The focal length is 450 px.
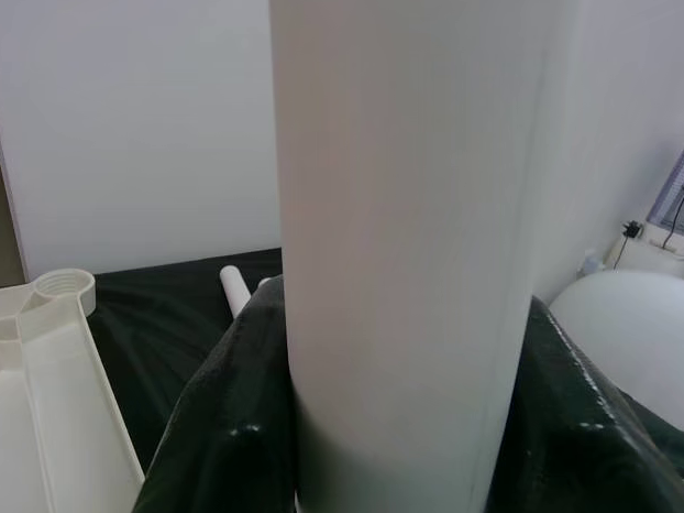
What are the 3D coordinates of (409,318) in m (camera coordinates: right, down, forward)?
(0.008, 0.007, 0.053)

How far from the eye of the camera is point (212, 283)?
24.79 inches

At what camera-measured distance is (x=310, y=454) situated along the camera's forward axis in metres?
0.062

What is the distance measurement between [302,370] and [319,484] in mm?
18

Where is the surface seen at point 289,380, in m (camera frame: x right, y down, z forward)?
(-0.007, 0.018, 0.062)

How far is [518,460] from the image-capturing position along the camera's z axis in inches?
2.21

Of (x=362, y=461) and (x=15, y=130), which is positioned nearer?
(x=362, y=461)

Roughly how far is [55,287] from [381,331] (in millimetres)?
591

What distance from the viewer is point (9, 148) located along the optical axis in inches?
20.46

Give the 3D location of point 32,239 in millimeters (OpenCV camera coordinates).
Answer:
(-401, -22, 569)

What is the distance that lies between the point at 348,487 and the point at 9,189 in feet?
2.090

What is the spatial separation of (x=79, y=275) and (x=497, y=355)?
0.599 meters

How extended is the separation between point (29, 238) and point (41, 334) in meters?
0.164

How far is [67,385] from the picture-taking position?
41.4cm

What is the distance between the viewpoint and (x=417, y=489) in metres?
0.059

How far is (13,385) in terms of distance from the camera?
1.370 feet

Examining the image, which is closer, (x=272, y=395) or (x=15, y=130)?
(x=272, y=395)

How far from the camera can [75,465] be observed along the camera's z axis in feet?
1.119

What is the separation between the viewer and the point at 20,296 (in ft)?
1.615

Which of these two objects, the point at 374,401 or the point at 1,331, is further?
the point at 1,331
